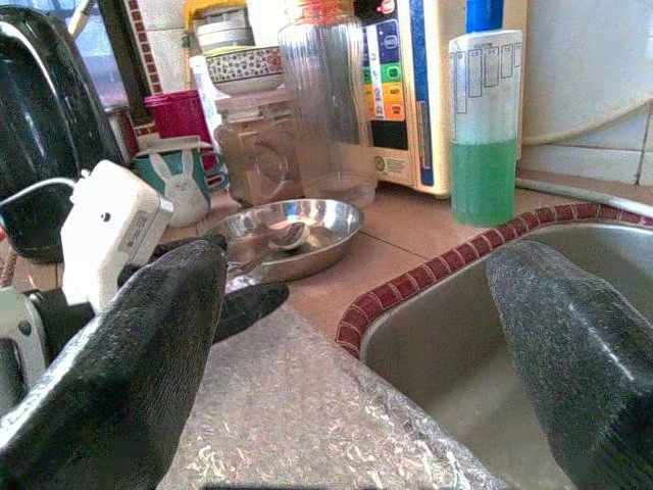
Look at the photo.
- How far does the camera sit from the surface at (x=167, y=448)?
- 68 mm
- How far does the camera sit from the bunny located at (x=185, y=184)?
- 501 mm
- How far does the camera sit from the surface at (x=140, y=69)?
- 834 mm
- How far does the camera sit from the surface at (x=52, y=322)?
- 201 mm
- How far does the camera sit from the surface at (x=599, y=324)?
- 64 mm
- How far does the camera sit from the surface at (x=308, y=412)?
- 192 mm
